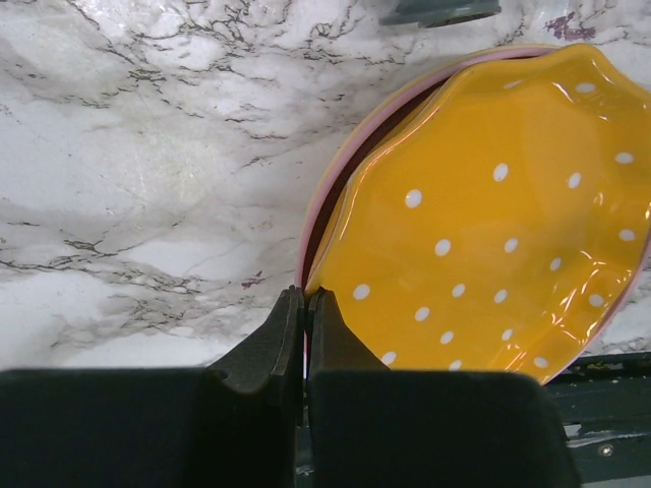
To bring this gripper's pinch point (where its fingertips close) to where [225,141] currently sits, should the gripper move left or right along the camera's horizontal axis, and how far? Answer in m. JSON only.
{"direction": "left", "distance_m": 0.043}

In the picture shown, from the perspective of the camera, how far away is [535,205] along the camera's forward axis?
191 mm

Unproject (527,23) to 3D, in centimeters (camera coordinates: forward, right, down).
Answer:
(18.6, 9.4, -10.6)

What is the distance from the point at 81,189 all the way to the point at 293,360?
0.16 m

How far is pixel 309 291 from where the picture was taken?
138 mm

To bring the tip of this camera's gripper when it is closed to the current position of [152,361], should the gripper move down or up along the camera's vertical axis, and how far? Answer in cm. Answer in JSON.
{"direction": "down", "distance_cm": 5.0}

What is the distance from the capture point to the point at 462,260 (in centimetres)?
18.8

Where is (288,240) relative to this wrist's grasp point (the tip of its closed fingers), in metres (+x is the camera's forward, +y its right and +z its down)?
(0.068, -0.015, -0.023)

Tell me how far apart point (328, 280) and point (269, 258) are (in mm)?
68

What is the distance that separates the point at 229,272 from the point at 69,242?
0.267 ft

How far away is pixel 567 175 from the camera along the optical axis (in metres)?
0.19

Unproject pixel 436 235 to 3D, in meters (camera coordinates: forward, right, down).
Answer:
(0.176, 0.048, -0.006)

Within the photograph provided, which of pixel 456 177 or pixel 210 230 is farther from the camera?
pixel 210 230

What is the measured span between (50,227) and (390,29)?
0.621 ft

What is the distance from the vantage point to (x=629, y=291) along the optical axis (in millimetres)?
220

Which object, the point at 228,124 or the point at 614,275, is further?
the point at 614,275

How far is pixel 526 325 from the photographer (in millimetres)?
227

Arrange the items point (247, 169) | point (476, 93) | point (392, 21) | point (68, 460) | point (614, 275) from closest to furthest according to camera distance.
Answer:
point (68, 460), point (476, 93), point (392, 21), point (247, 169), point (614, 275)

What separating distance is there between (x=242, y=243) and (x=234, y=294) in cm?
3.3

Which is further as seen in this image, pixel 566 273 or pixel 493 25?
pixel 566 273

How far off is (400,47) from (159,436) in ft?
0.63

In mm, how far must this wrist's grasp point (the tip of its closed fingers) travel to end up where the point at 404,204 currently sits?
55

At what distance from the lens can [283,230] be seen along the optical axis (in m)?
0.21

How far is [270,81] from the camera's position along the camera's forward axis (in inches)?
7.15

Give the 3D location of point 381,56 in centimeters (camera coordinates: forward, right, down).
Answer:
(18.4, 2.5, -8.9)

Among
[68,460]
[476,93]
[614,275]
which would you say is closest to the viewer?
[68,460]

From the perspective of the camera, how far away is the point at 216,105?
18.3 cm
